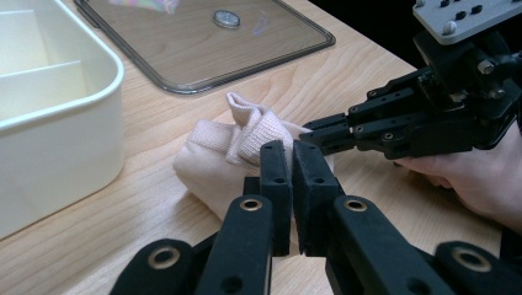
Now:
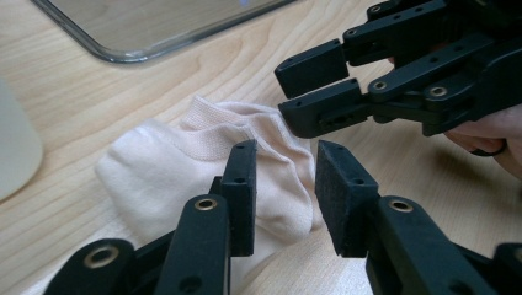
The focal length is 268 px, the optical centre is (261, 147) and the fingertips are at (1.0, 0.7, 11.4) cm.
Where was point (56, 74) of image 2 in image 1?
[127, 97]
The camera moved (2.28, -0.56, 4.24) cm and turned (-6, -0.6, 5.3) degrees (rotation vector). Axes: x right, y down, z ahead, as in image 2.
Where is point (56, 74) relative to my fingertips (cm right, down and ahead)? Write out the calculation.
Same point in image 1: (127, 97)
Lens distortion: small
Corrected for the turn = (127, 97) rotated by (6, 0.6, -5.3) degrees = (122, 81)
Shift in x = 122 - 56 = 66 px
Pixels from centre = 122 - 261 = -139 px
Depth = (focal length × move right - pixels from centre × move ahead) / shift = (268 × 2.28 - (-139) × 4.24) / 66 = (611.04 - (-589.36)) / 66 = 1200.4 / 66 = 18.2 cm
Right of the camera ≈ -14.1 cm
Down from the camera ≈ -5.1 cm
Offset = (right, down, depth) - fingertips = (-14.1, -5.1, 18.2) - (1.0, 0.7, 11.4) = (-15.1, -5.8, 6.8) cm
Between the fingers? no
